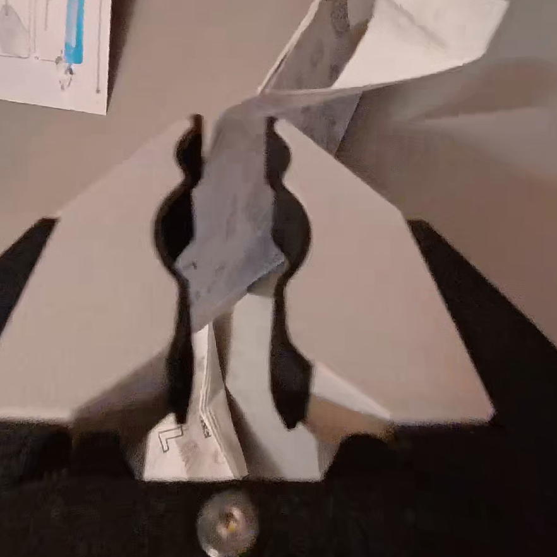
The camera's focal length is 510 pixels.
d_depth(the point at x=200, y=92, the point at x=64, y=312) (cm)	20.3
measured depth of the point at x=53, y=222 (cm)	9.2
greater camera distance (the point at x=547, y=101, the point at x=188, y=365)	point at x=547, y=101
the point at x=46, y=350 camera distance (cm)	7.2
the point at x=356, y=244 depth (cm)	9.3
